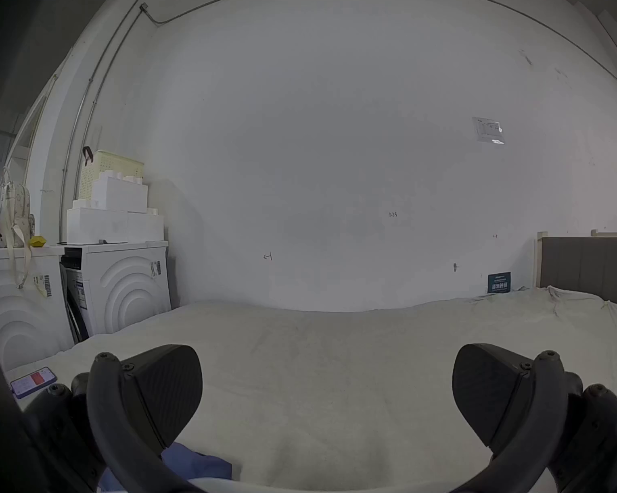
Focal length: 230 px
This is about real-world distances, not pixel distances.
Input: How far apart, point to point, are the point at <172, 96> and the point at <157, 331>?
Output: 155.3 centimetres
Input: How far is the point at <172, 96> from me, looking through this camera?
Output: 124.4 centimetres
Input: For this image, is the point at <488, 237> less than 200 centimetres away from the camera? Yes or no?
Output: yes
